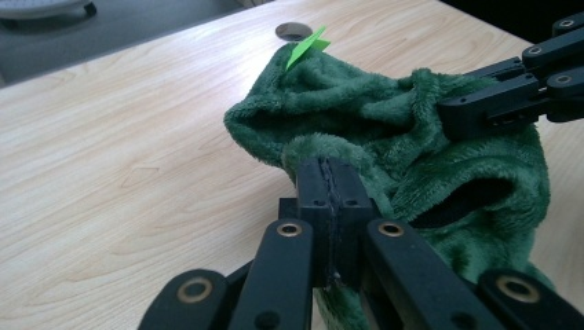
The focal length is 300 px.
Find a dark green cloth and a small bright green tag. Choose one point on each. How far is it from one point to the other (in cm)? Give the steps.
Dark green cloth: pixel (325, 109), depth: about 15.2 cm
Small bright green tag: pixel (299, 51), depth: about 16.1 cm
Difference in the image plane: about 3.6 cm
Depth difference = 16.1 - 15.2 = 0.9 cm
Total distance = sqrt(difference in the image plane^2 + depth difference^2) = sqrt(3.6^2 + 0.9^2) = 3.7 cm
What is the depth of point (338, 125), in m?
0.163
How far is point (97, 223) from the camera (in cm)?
22.1
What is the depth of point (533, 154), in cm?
14.1
